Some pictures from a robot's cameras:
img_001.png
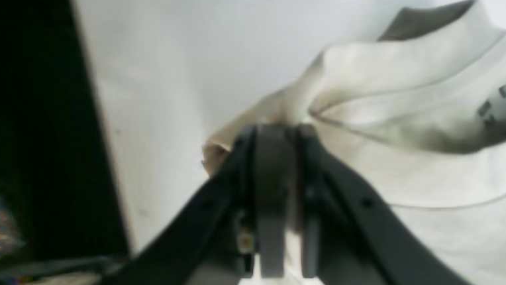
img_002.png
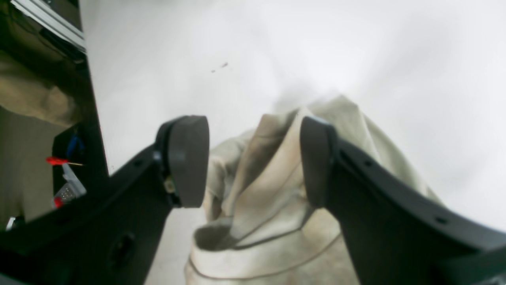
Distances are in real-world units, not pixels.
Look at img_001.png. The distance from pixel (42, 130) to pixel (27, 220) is 138 mm.
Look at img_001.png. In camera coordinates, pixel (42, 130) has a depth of 594 mm.
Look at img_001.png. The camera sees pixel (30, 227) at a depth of 551 mm.
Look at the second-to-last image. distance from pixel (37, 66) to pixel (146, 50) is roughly 458 mm
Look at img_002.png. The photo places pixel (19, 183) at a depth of 1358 mm.
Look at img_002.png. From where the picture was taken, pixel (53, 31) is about 746 mm away.
